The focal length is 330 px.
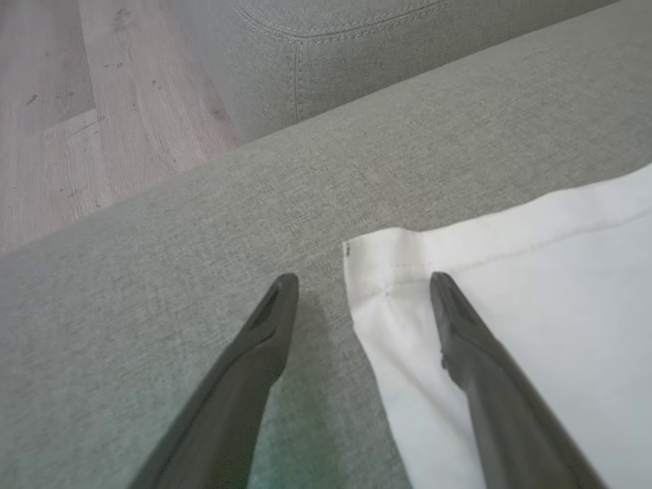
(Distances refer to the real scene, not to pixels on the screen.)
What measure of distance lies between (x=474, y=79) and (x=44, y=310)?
8.42 inches

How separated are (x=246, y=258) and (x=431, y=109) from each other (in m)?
0.110

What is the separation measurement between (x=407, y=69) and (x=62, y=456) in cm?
31.9

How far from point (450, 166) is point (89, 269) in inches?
5.91

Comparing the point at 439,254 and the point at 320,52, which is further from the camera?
the point at 320,52

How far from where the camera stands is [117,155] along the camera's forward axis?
0.713 meters

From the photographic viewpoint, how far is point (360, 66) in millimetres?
274

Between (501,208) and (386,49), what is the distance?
216 millimetres

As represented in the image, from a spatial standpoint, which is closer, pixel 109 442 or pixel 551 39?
pixel 109 442

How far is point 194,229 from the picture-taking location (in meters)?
0.140

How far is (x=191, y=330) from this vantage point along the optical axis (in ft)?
0.375

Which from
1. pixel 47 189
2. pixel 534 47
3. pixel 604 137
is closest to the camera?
pixel 604 137

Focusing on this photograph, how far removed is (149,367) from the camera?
0.109 meters

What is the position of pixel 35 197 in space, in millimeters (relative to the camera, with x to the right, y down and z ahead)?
(-561, -91, 688)

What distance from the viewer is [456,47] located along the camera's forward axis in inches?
11.35

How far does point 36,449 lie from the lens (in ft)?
0.332

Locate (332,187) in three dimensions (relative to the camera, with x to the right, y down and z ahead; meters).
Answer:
(0.003, -0.024, 0.139)

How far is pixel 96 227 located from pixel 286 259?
9.1 centimetres

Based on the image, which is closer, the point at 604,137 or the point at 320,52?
the point at 604,137

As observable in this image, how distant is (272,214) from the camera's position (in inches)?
5.39

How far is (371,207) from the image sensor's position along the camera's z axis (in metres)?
0.128

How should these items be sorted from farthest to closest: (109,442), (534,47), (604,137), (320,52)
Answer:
(320,52), (534,47), (604,137), (109,442)

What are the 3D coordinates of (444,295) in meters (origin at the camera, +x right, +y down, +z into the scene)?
(0.033, 0.014, 0.088)
